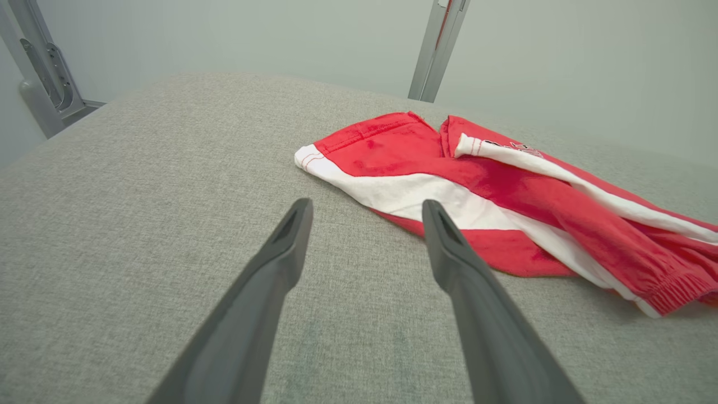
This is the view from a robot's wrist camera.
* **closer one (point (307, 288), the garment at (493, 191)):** point (307, 288)
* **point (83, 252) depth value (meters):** 0.159
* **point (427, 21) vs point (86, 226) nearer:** point (86, 226)
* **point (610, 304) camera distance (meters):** 0.185
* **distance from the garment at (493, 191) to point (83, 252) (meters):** 0.281
